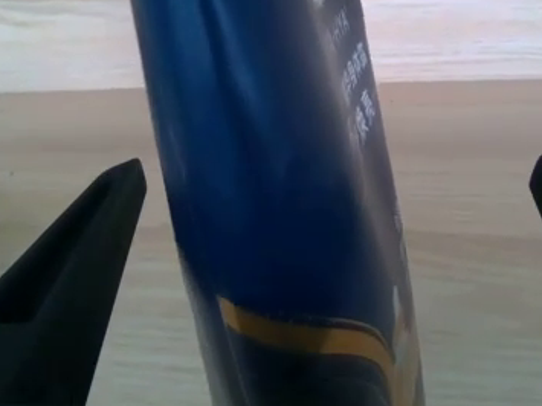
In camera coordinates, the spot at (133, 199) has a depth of 11.4 cm.
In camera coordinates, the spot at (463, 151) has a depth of 28.7 cm.
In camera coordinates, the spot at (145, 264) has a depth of 24.8 cm.
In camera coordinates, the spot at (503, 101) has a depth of 33.2 cm.
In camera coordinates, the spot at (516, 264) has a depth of 20.9 cm.
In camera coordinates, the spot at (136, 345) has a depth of 20.8 cm.
